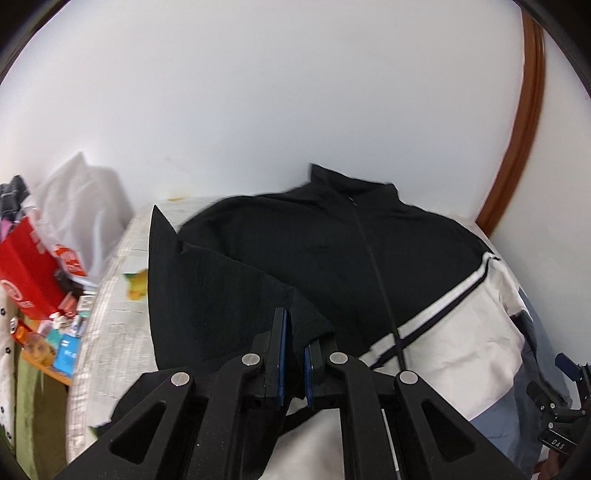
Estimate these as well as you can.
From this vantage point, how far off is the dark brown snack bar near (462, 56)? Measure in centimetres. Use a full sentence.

There isn't a dark brown snack bar in this view.

Point to a wall.

(258, 92)

